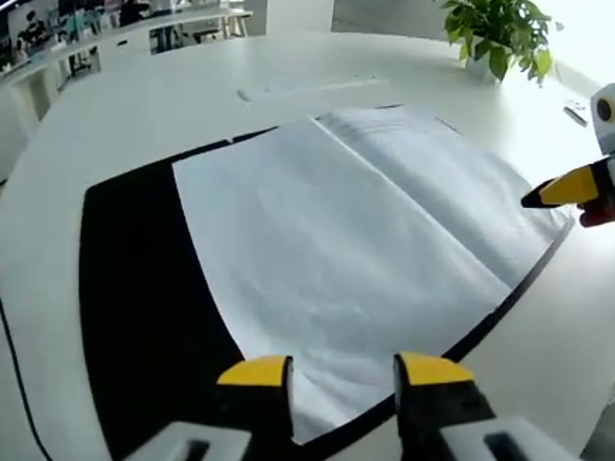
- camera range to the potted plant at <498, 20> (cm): 53.1
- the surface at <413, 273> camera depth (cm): 20.4
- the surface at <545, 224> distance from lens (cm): 23.4
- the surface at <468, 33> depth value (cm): 60.2
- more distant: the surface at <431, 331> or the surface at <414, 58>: surface at <414, 58>
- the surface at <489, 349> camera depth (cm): 16.4
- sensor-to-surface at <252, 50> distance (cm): 69.3
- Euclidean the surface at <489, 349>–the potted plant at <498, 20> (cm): 83.9
